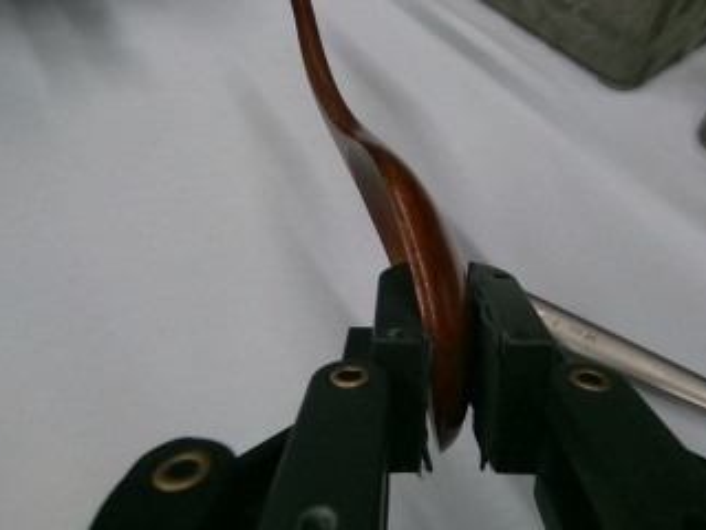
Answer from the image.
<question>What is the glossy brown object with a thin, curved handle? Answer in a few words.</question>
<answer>A wooden spoon</answer>
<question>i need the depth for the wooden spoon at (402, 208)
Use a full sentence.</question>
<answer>Judging by eye, the wooden spoon at (402, 208) is 90 mm from the camera.</answer>
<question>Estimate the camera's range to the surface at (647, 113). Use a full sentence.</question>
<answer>Looking through the camera, the surface at (647, 113) is about 175 mm away.</answer>
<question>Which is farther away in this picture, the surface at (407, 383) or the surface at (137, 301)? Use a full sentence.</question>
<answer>Measured from the camera, the farther of the surface at (407, 383) and the surface at (137, 301) is the surface at (137, 301).</answer>
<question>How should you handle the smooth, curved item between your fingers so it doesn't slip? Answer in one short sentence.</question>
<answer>Close your fingers evenly on both sides of its bowl and lift it slowly, keeping a steady grip.</answer>
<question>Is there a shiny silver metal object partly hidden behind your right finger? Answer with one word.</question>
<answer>Yes</answer>
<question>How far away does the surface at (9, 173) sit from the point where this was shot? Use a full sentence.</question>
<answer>The distance from the camera to the surface at (9, 173) is 229 mm.</answer>
